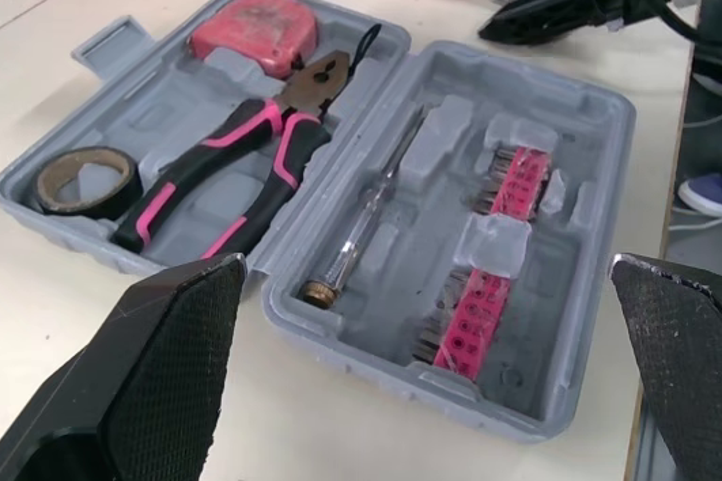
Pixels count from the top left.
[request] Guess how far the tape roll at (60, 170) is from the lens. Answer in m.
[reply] 0.239
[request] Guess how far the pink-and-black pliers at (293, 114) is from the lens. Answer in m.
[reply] 0.267
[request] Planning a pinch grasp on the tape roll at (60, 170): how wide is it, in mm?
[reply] 44
